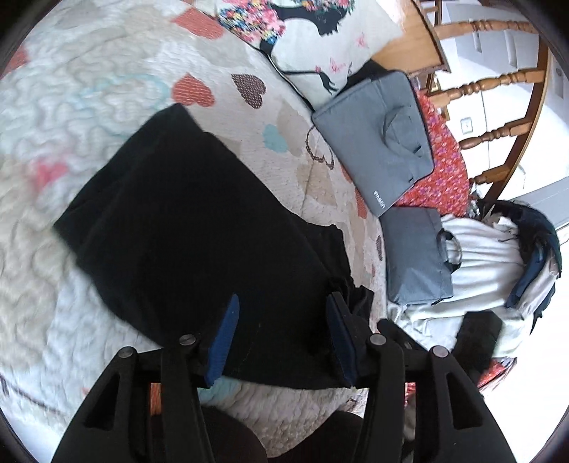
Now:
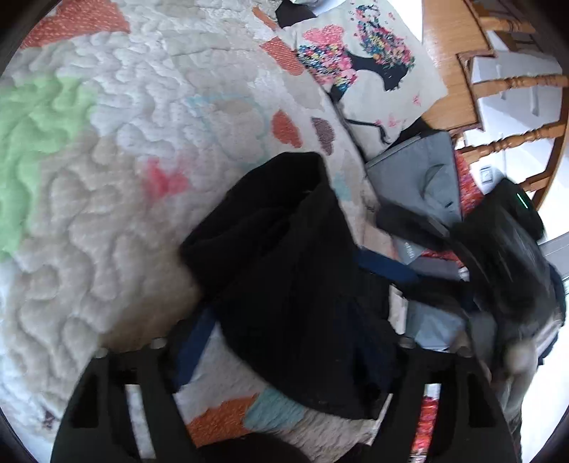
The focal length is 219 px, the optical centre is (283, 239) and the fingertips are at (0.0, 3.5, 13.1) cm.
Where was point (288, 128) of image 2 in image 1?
[195, 90]
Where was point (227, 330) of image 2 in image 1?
[102, 292]
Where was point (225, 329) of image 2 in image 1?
[99, 290]
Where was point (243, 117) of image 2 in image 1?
[134, 93]
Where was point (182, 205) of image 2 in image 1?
[61, 188]
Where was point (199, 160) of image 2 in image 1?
[79, 146]
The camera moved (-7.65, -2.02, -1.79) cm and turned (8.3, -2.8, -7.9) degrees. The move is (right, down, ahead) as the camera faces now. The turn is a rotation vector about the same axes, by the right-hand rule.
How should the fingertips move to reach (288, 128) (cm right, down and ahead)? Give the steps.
In image 1: (195, 90)
Lens distortion: too large to triangulate
Depth by eye ≈ 24.3 cm
Right of the camera ≈ 0.6 cm
Down from the camera ≈ -13.4 cm
Offset = (right, down, depth) − fingertips = (0.6, -13.4, 24.3) − (0.0, 3.5, 13.1) = (0.6, -16.9, 11.2) cm
Between the fingers? no
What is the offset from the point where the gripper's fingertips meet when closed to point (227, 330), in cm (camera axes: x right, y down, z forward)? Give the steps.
In image 1: (102, 292)
Lens distortion: too large to triangulate
Depth by eye ≈ 11.5 cm
Right of the camera ≈ -3.2 cm
Down from the camera ≈ 5.2 cm
Offset = (right, down, depth) − fingertips = (-3.2, 5.2, 11.5) − (0.0, 3.5, 13.1) = (-3.2, 1.7, -1.6) cm
Between the fingers? maybe
